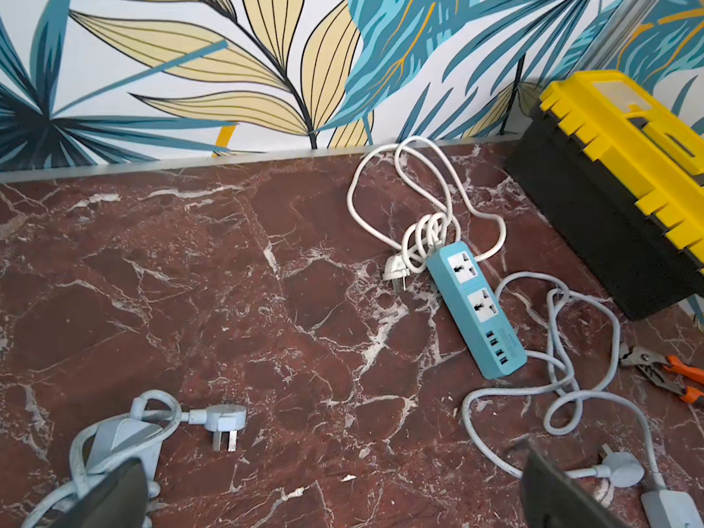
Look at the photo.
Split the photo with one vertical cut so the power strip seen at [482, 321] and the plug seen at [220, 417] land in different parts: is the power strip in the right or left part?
right
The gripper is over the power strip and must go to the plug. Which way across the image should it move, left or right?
left
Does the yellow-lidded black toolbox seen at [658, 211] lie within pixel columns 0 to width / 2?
no
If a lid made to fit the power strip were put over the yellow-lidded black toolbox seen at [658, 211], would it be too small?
yes
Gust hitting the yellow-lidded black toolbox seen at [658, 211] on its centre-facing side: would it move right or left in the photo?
right
